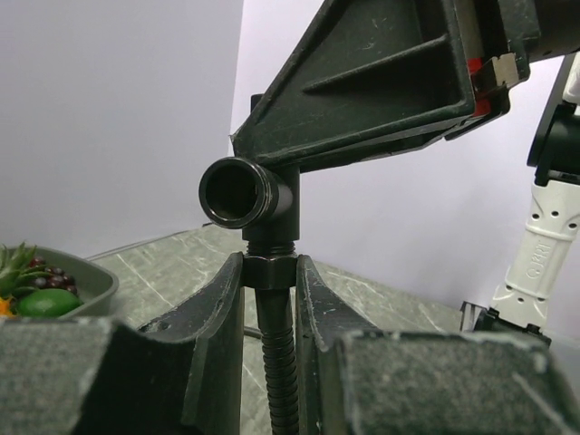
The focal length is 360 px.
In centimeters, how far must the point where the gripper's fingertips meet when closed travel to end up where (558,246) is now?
42.0

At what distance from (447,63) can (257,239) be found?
88 mm

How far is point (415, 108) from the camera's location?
118 mm

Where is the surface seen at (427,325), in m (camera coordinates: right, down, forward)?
(0.275, 0.210, 0.700)

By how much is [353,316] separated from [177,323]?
1.57 inches

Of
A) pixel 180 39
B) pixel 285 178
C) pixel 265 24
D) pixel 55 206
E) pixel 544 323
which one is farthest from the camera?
pixel 265 24

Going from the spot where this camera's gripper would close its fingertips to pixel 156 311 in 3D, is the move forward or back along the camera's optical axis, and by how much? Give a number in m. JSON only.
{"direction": "forward", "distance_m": 0.465}

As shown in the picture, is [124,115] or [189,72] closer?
[124,115]

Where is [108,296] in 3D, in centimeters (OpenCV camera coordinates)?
(-27.5, 11.7, 53.6)

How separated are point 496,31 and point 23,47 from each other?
69.4 centimetres

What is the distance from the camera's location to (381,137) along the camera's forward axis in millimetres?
119

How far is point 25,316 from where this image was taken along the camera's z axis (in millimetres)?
476

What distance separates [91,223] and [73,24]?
38.1cm

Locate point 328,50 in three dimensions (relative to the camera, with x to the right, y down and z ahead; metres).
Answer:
(0.014, -0.060, 0.125)

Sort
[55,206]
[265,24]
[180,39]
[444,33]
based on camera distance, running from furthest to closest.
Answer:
[265,24]
[180,39]
[55,206]
[444,33]

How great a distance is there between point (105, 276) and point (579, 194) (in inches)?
26.45

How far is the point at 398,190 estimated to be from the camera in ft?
2.709

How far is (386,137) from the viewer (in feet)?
0.393

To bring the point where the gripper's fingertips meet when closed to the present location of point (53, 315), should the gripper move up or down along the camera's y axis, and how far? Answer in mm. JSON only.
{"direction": "down", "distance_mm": 116}

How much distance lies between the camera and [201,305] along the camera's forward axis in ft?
0.291

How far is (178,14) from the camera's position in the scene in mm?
773

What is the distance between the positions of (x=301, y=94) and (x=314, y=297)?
2.85 inches

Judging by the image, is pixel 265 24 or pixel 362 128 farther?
pixel 265 24

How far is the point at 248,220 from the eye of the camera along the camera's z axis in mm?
107

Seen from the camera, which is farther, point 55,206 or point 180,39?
point 180,39

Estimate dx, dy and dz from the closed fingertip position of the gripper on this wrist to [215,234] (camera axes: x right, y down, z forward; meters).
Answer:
(-0.200, 0.023, 0.846)

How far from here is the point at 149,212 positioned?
877 millimetres
